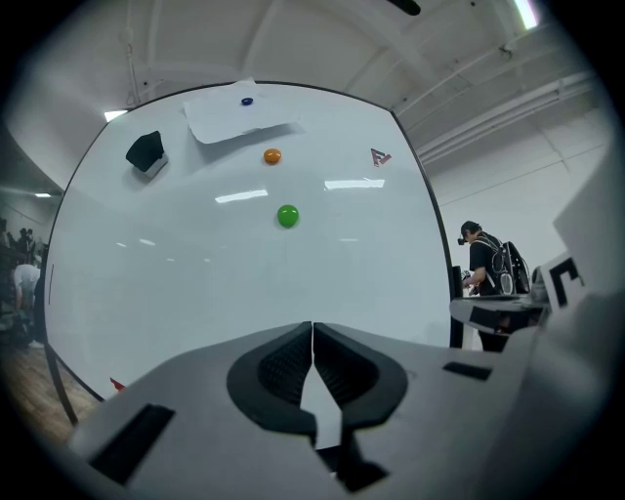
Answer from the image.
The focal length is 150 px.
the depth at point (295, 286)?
Looks like 18.7 centimetres.
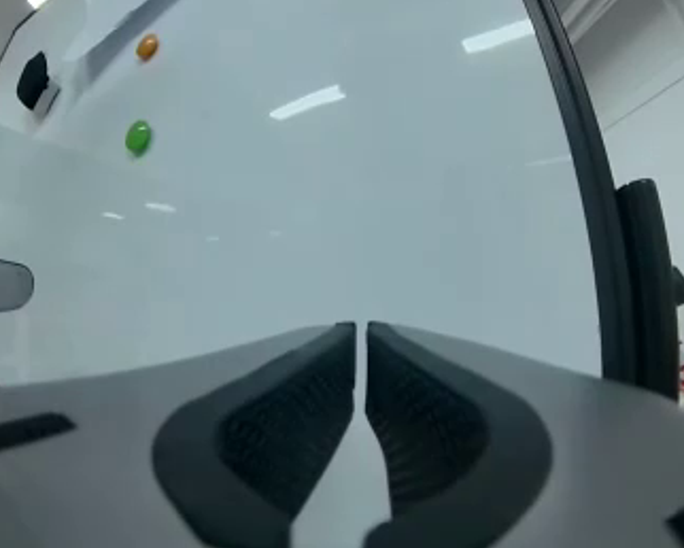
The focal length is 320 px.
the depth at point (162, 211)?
Looks like 23.5 centimetres.
